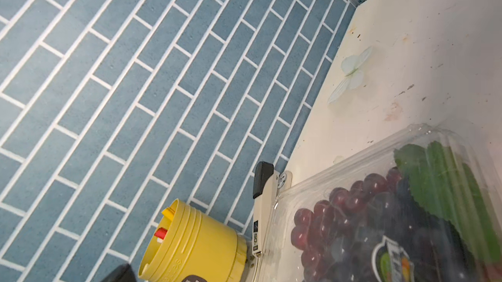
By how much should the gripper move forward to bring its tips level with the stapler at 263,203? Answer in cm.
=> Approximately 24.7 cm.
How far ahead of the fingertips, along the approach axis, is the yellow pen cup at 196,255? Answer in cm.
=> Approximately 18.2 cm.
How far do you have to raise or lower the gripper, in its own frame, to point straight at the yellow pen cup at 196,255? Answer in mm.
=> 237 mm down.
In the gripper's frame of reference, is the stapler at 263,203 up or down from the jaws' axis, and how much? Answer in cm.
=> 20.9 cm down.
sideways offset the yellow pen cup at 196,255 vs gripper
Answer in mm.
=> 92 mm left.
